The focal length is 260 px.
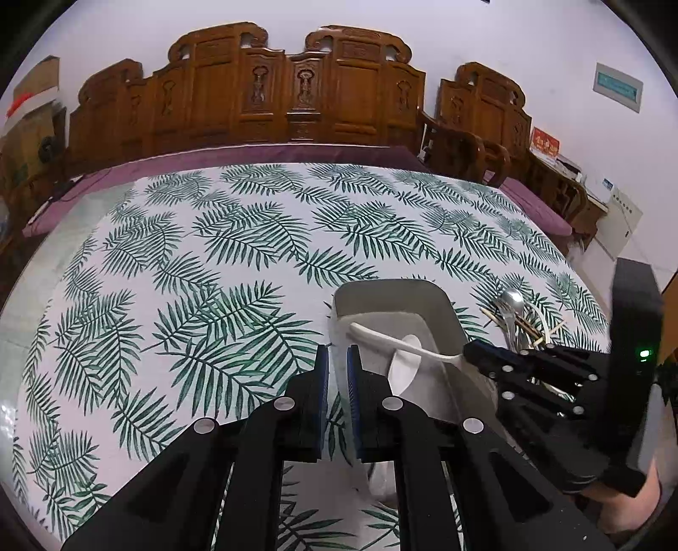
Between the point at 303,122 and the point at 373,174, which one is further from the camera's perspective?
the point at 303,122

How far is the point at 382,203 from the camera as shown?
495mm

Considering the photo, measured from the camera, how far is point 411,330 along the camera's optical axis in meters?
0.290

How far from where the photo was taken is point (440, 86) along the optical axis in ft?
3.296

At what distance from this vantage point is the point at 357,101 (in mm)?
1024

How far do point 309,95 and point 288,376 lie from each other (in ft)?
4.089

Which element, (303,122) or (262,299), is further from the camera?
(303,122)

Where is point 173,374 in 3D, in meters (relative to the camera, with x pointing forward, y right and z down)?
(0.218, -0.169, 0.088)

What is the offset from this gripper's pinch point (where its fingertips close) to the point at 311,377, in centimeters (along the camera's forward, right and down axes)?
(-3.6, -1.0, -0.1)

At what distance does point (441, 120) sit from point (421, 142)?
0.224 metres

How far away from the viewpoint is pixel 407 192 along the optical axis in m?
0.552

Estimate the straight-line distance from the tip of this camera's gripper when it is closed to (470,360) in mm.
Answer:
123

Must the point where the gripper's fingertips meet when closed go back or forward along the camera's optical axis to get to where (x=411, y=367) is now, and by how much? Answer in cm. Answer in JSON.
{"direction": "forward", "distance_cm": 11.9}

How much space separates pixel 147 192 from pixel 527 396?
29.08 inches

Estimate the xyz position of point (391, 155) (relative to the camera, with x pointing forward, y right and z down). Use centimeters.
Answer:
(106.2, 24.2, -60.4)

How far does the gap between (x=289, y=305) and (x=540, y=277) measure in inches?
18.62

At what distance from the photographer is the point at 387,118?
107.9cm

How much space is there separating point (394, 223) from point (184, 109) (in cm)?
123.6

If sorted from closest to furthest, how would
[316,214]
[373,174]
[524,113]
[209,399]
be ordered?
[209,399] < [316,214] < [373,174] < [524,113]

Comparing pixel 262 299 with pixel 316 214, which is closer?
pixel 262 299

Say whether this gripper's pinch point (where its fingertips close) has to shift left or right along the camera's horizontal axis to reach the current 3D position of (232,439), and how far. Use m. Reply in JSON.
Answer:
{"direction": "left", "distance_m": 0.032}

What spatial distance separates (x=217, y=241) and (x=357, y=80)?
1139 mm

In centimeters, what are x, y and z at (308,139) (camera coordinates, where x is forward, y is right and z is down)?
(109.4, -14.3, -70.9)

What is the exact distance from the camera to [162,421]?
0.183 m

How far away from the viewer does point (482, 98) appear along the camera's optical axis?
1.016 meters

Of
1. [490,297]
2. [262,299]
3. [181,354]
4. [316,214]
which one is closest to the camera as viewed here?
[181,354]

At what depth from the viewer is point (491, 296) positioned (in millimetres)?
348
